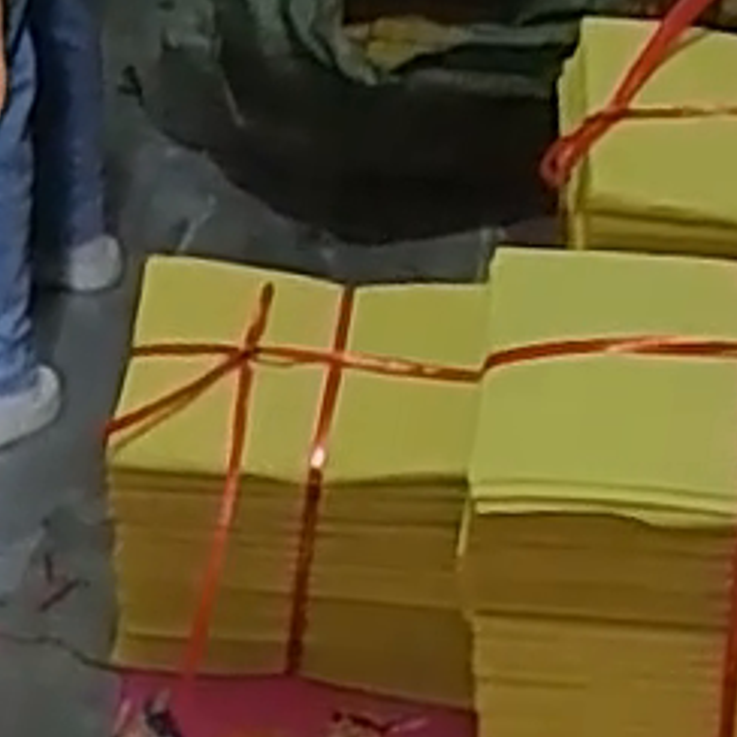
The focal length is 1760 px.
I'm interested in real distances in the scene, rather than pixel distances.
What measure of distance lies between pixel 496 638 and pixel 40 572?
1295 millimetres

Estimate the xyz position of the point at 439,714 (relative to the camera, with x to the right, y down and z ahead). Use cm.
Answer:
(2.9, 14.2, 72.1)

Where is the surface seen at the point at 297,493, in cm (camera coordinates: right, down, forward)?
(-2.7, 4.7, 66.3)

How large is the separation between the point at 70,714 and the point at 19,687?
61 millimetres

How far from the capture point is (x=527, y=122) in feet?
6.431

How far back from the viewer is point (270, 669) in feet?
2.375

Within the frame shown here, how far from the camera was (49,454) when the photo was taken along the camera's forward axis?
180.2 cm

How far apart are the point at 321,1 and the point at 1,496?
617 mm

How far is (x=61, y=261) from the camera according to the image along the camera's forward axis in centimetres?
199.7

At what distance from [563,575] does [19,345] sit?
4.325ft

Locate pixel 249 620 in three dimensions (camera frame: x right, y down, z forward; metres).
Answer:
(-0.048, 0.101, 0.708)

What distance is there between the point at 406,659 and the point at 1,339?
1.115 meters

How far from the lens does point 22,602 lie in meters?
1.724

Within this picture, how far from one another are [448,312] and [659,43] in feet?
0.446

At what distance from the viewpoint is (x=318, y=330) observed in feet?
2.337

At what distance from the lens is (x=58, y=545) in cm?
177.9

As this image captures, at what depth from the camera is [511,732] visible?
56.8 centimetres

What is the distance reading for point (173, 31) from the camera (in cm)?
232.8
